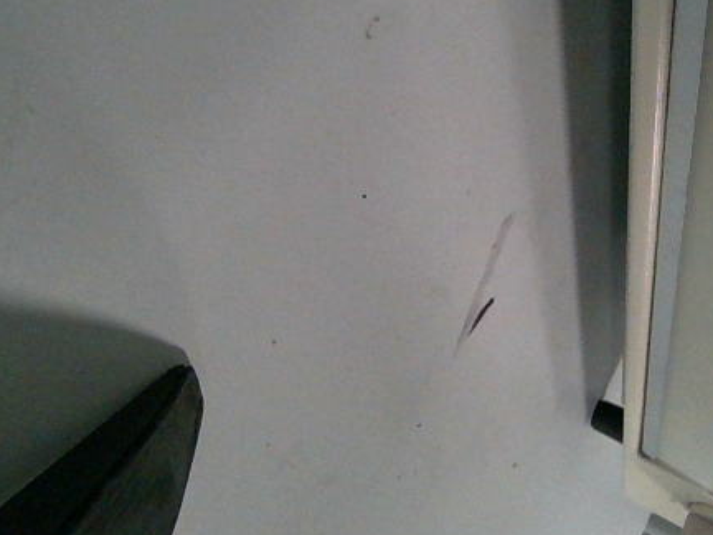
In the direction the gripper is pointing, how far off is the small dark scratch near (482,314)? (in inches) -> About 2.8 in, forward only.
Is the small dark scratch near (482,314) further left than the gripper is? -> No
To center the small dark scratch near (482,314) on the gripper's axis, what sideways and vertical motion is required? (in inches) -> It's 0.7 in right and 1.7 in down.
